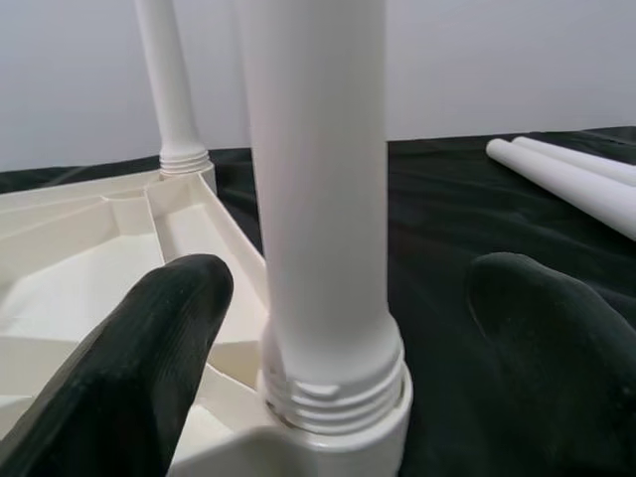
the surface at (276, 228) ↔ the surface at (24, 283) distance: 28.7 cm
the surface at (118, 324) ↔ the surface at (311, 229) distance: 5.0 cm
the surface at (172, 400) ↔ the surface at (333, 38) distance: 7.8 cm
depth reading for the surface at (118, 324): 6.4 cm
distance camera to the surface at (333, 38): 8.6 cm
